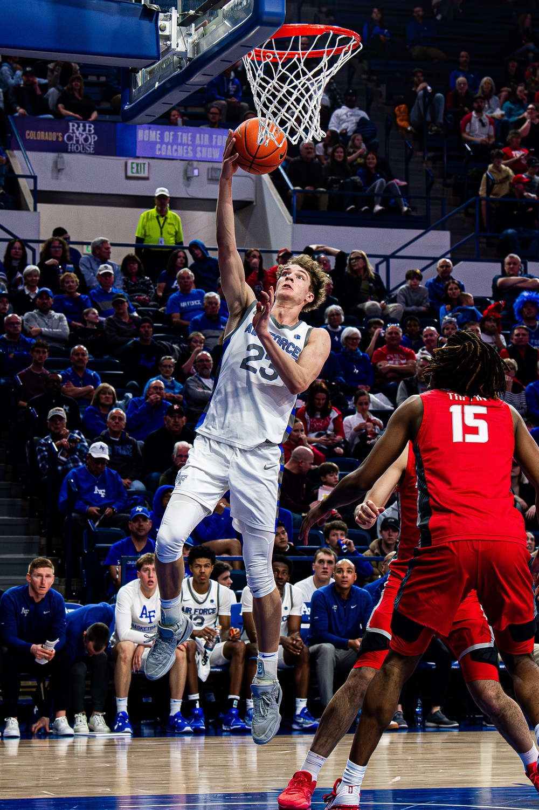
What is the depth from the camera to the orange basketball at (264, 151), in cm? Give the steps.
Edges: (257, 117), (257, 174)
True size parallel to the image plane ≈ 30.0 cm
Apparent size = 174 - 117 = 57 px
Focal length ≈ 1060 px
Depth = focal length * true size / apparent size = 1060 * 30.0 / 57 = 557.9 cm
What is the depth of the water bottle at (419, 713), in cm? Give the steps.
Edges: (418, 698), (418, 728)
True size parallel to the image plane ≈ 28.3 cm
Apparent size = 728 - 698 = 30 px
Depth = focal length * true size / apparent size = 1060 * 28.3 / 30 = 999.9 cm
